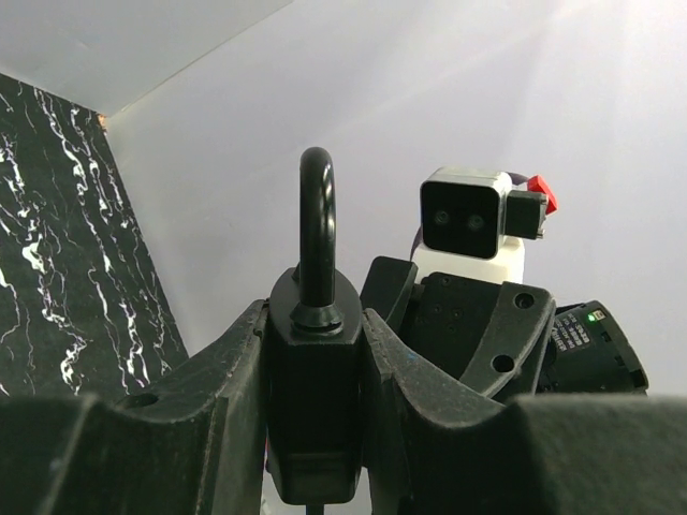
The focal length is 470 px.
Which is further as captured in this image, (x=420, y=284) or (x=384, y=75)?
(x=384, y=75)

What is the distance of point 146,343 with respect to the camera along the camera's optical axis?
690 millimetres

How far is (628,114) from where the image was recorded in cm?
63.3

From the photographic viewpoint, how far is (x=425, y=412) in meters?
0.07

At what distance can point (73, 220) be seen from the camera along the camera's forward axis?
653mm

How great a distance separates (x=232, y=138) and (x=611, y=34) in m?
0.58

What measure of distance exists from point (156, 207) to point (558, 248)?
2.187ft

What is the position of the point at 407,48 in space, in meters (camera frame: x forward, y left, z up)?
(0.720, -0.097, 0.322)

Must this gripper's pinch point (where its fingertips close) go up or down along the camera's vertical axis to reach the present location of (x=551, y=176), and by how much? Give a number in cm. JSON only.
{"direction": "up", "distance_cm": 13.2}

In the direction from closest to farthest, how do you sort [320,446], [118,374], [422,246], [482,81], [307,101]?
[320,446] → [422,246] → [118,374] → [482,81] → [307,101]

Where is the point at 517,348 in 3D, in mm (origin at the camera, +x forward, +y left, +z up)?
(188, -70, -36)

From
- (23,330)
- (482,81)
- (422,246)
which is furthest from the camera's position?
(482,81)

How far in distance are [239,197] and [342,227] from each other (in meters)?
0.19

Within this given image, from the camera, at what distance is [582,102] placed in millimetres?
649

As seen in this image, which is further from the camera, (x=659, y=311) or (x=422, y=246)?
(x=659, y=311)

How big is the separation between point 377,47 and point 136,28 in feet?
1.21

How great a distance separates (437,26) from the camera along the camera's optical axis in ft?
2.32

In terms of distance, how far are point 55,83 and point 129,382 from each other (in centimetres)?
48.9

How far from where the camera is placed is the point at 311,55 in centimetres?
76.1

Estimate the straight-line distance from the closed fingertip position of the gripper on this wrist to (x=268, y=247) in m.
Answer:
0.64

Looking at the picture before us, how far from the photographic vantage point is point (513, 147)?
26.47 inches

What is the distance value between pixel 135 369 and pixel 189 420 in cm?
66.2

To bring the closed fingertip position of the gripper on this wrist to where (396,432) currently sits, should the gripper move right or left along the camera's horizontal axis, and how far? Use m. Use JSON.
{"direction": "right", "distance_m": 0.019}

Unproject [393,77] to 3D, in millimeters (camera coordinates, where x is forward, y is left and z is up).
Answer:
(725, -76, 279)

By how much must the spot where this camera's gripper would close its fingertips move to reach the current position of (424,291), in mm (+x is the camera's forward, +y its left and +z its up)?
(83, -49, 2)

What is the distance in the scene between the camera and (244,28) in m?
0.79

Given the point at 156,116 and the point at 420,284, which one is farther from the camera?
the point at 156,116
